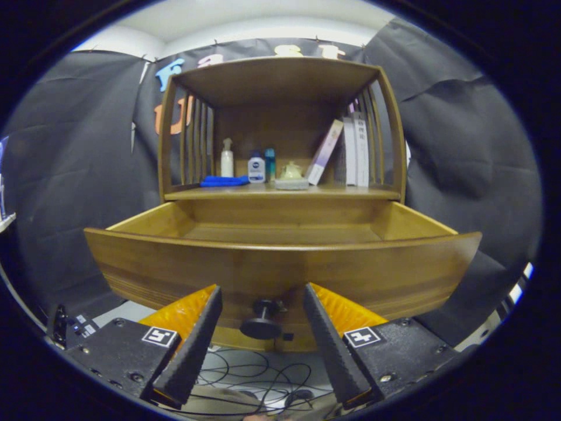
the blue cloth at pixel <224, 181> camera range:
56.8 centimetres
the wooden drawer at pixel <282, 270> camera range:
14.9 centimetres
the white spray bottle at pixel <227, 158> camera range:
64.9 centimetres
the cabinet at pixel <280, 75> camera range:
39.0 centimetres
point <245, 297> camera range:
16.0 centimetres
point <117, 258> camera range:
16.5 centimetres
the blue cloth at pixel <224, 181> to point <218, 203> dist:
13.0 centimetres
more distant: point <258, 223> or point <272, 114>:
Point <272, 114>
